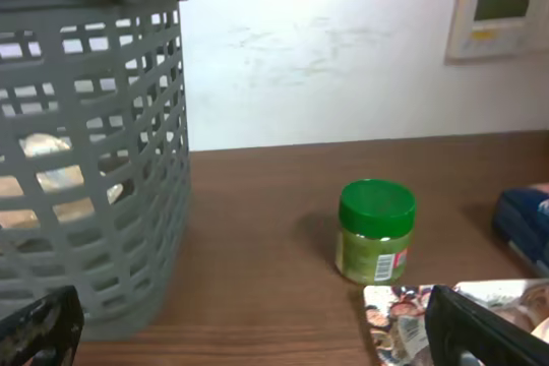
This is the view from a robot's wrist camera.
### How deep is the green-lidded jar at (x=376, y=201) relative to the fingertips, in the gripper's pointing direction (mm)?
184mm

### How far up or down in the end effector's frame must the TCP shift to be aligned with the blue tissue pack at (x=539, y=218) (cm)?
down by 8.8cm

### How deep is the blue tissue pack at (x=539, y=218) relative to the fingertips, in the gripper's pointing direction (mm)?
196mm

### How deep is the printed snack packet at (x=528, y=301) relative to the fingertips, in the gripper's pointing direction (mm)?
102mm

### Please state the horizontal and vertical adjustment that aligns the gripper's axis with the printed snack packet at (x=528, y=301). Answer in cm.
right by 18.8cm, down by 9.9cm

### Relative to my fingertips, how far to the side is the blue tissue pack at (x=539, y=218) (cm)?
right by 26.4cm

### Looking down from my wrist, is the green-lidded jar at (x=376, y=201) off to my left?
no

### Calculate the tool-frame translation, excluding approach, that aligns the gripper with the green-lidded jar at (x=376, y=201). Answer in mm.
right by 103mm, down by 64mm

